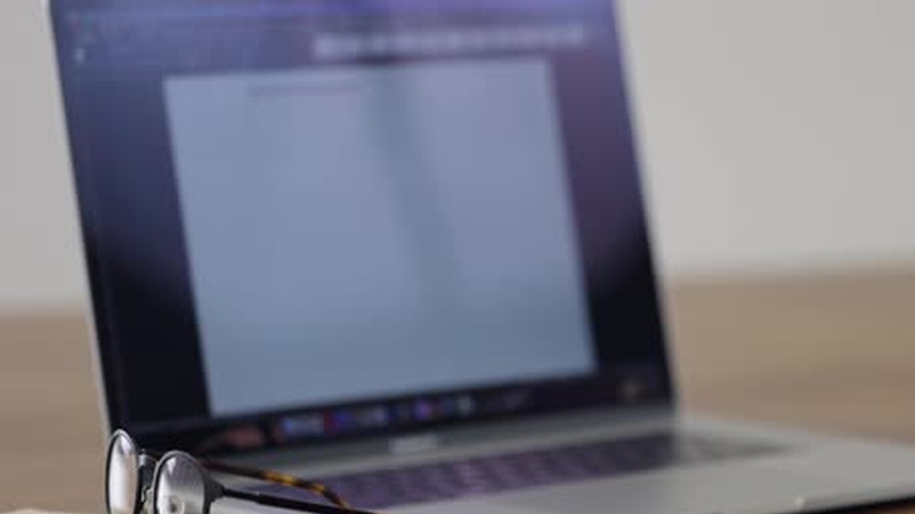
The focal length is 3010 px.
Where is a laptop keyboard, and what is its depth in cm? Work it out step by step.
Position in the image: (531, 468)
Opposite edges: (264, 488), (778, 448)
Apparent size = sqrt((778 - 264)^2 + (488 - 448)^2) = 516 px
Real size ≈ 24.6 cm
Depth = focal length * real size / apparent size = 3010 * 24.6 / 516 = 143.5 cm
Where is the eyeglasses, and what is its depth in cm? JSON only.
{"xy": [201, 490], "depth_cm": 118.1}
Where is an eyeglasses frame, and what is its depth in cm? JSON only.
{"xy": [258, 498], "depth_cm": 120.9}
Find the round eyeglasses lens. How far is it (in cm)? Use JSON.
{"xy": [179, 508], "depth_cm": 118.5}
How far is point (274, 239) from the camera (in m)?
1.490
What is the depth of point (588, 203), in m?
1.606
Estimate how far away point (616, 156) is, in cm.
162.2
